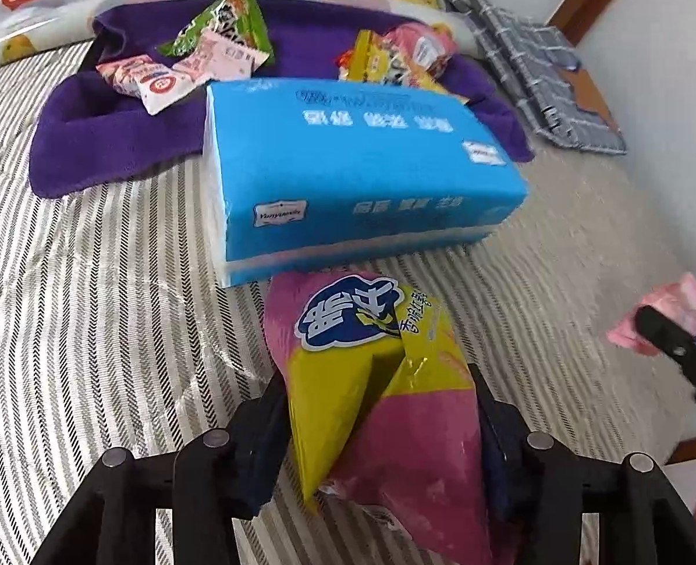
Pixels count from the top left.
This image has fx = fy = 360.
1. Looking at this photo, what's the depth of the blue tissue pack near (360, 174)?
13.3 centimeters
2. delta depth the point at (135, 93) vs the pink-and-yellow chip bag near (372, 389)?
7.0 centimeters
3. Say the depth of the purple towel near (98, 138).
14.1 centimeters
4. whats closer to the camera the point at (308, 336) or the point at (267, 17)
The point at (308, 336)
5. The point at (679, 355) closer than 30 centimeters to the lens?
Yes
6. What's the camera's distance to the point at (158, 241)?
16.0 centimeters
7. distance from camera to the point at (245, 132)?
12.8 centimeters
